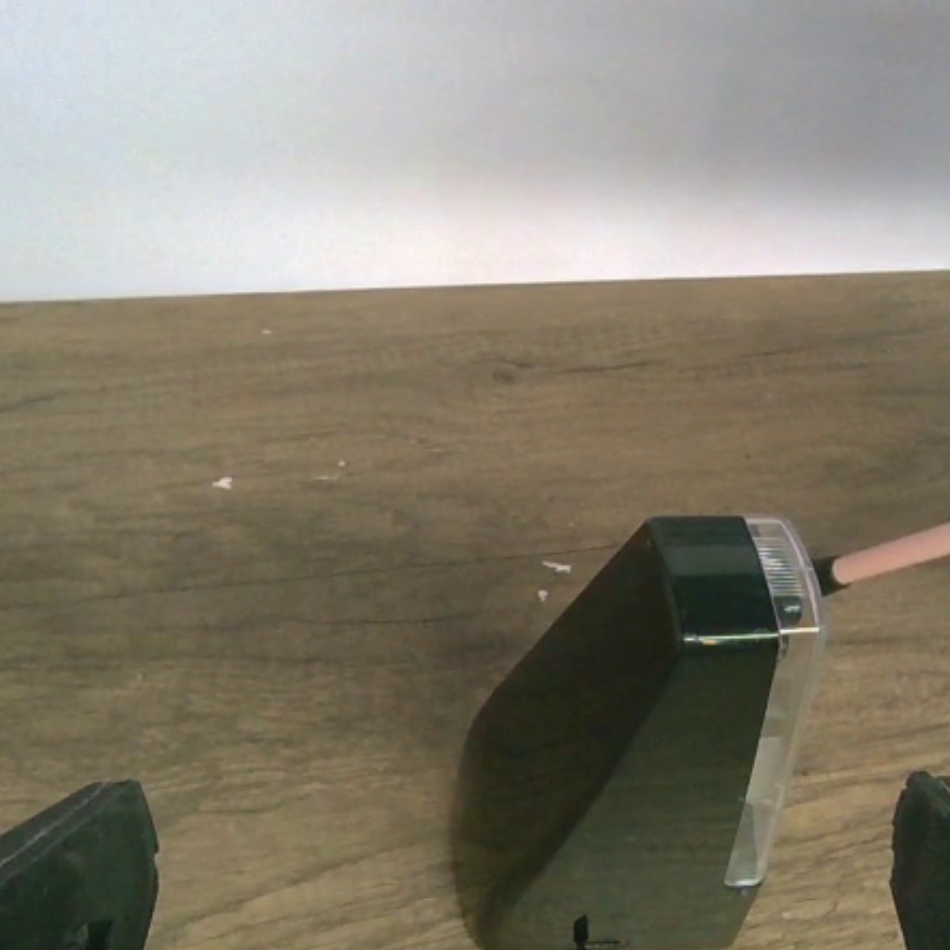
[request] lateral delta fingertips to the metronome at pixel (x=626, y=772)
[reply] 3 cm to the right
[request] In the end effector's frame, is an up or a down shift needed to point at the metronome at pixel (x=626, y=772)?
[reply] down
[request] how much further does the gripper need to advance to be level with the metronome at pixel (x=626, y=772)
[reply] approximately 10 cm
